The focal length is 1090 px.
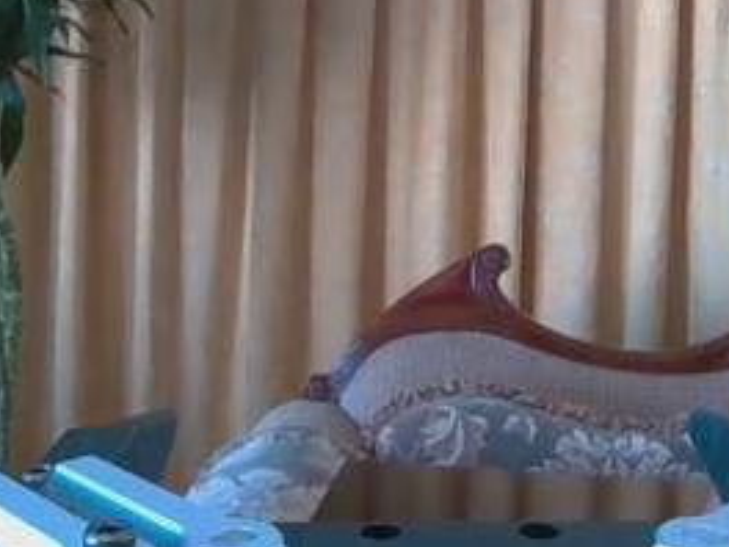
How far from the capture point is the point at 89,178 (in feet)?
8.689

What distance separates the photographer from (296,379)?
2.646m

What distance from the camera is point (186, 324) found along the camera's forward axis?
266.8 centimetres

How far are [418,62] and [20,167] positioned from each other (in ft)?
3.303

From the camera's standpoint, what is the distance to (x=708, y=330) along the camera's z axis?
97.74 inches

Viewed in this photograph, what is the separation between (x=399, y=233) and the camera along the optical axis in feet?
8.517

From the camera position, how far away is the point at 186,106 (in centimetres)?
261.2

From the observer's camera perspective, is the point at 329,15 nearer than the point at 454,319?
No

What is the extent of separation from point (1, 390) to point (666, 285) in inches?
57.61

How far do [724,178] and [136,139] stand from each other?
1.386 m

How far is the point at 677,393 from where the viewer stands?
6.287 ft

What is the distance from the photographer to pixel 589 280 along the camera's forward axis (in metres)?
2.510

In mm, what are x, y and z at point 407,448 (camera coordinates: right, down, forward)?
(68, 275, 1755)

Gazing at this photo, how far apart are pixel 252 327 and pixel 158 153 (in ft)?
1.570

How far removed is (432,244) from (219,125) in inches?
23.07

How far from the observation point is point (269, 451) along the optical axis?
1678 mm

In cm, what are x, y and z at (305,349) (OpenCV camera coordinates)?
(-14.2, 18.0, 266.0)

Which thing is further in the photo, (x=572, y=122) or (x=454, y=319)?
(x=572, y=122)

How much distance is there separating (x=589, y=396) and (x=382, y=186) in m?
0.874

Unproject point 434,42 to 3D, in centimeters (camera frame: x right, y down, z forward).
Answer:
(16.6, -54.4, 252.6)
